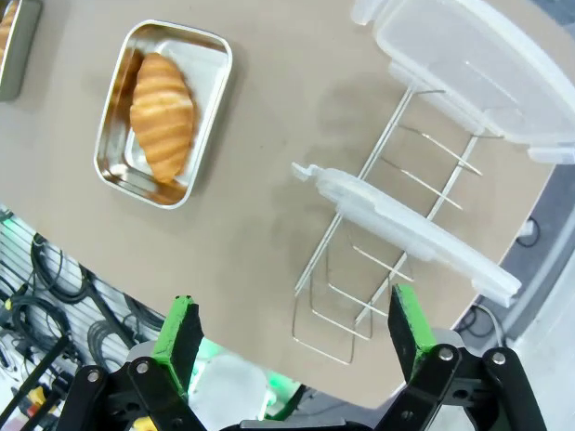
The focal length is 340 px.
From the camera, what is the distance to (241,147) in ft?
1.210

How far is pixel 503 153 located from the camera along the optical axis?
1.078 feet

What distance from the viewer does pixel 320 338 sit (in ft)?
1.404

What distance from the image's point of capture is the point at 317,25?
31.9 cm

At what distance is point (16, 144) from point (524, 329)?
1822 millimetres

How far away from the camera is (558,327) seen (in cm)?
103.4

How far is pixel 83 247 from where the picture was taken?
44.3 cm

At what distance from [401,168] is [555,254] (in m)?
1.345

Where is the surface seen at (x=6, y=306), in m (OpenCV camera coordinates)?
(-0.765, 0.242, 0.668)

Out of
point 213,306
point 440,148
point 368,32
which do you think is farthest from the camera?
point 213,306

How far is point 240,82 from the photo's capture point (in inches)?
13.69

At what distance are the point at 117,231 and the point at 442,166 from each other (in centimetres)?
41.7

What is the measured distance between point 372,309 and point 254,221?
181mm

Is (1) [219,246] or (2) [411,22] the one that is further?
(1) [219,246]

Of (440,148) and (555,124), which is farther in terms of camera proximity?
(440,148)

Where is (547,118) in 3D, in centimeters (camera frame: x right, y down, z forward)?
(20.9, -7.9, 20.8)

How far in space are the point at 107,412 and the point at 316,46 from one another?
352 mm

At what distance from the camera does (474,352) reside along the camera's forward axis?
1.330m

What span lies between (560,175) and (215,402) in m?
1.452

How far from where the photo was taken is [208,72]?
1.143 ft

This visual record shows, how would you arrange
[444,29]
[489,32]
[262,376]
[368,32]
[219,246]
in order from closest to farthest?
1. [489,32]
2. [444,29]
3. [368,32]
4. [219,246]
5. [262,376]

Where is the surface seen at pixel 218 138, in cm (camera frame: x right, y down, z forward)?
(-7.7, -8.6, 37.0)
